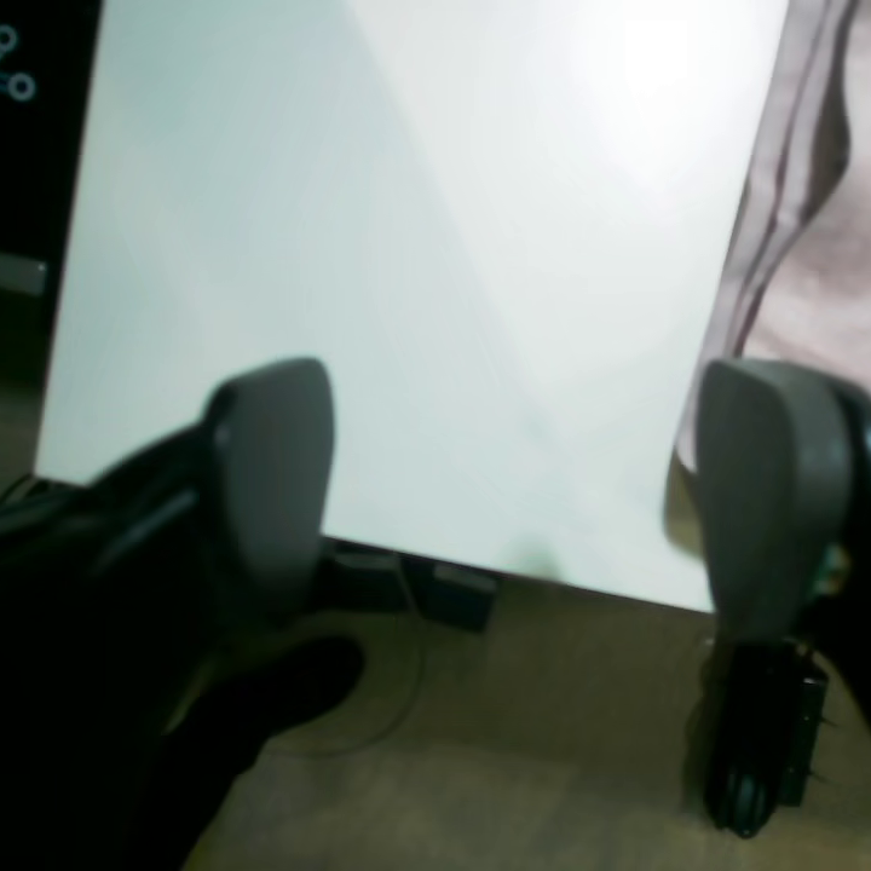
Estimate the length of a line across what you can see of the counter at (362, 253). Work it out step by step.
Physical size ≈ 18.3 cm
Endpoints: (71, 215), (713, 300)
Size in the image = √((713 − 71)² + (300 − 215)²) = 648 px
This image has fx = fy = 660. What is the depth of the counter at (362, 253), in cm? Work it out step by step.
Distance = focal length × physical size / size in the image = 660 × 18.3 / 648 = 18.6 cm
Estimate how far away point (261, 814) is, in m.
0.982
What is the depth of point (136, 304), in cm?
18.7
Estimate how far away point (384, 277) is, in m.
0.186
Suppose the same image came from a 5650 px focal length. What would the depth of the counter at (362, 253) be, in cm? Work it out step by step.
Distance = focal length × physical size / size in the image = 5650 × 18.3 / 648 = 159.6 cm
